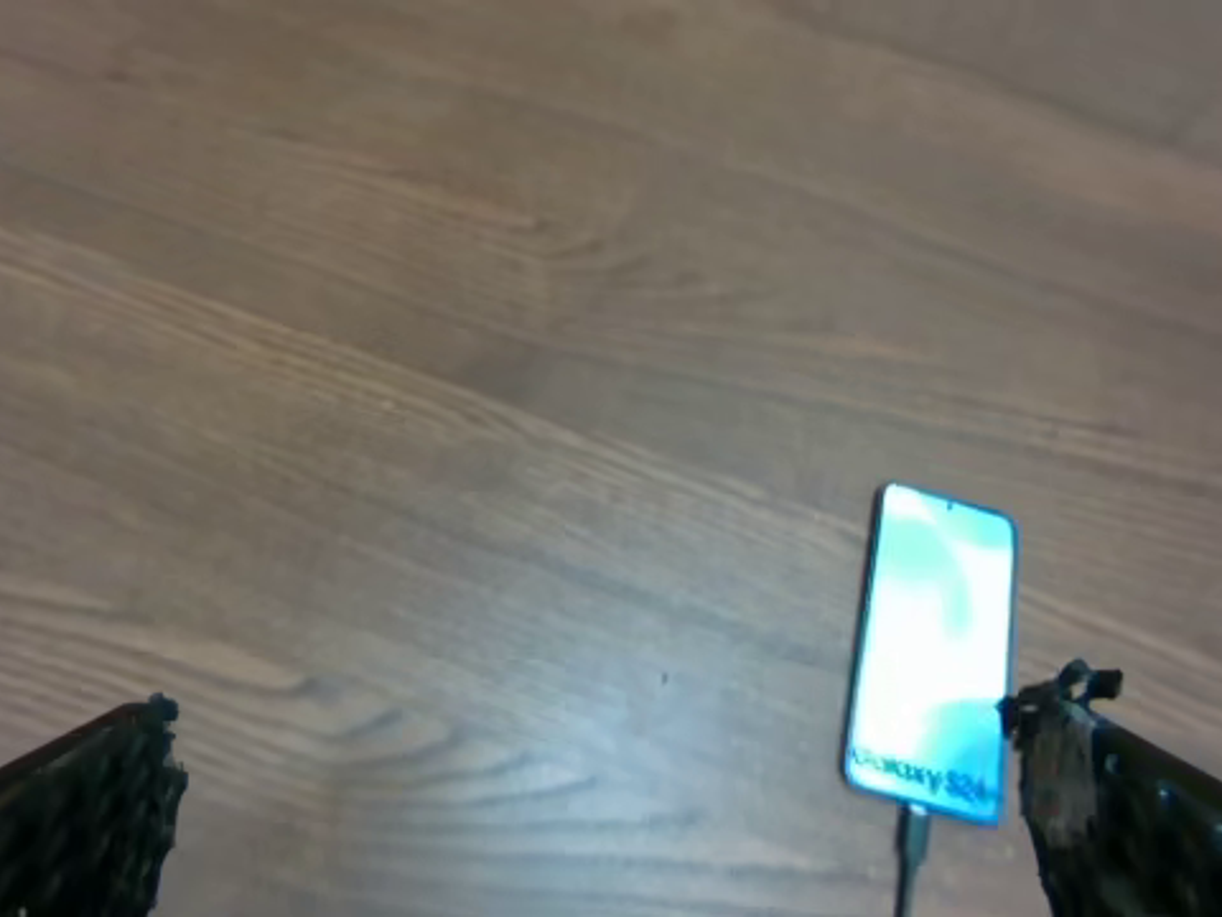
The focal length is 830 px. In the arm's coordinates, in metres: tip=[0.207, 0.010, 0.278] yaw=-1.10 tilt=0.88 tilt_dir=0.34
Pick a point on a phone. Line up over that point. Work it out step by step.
Phone: at (922, 752)
Going straight down, the gripper lands at: (461, 805)
Offset right in the picture ≈ 0.214 m
Offset up in the picture ≈ 0.024 m
Picture right, in the arm's axes = (cos(yaw), sin(yaw)) = (cos(-1.10), sin(-1.10)) = (0.454, -0.891)
Picture up, in the arm's axes = (-sin(yaw), cos(yaw)) = (0.891, 0.454)
Move = offset right * picture right + offset up * picture up = 0.214 * (0.454, -0.891) + 0.024 * (0.891, 0.454) = (0.119, -0.180) m
New position = tip + move = (0.207, 0.010) + (0.119, -0.180) = (0.326, -0.170) m
Length of the move = sqrt(0.119^2 + (-0.180)^2) = 0.216 m
Lined up to begin with (within 0.02 m)? 0.216 >= 0.02, so no
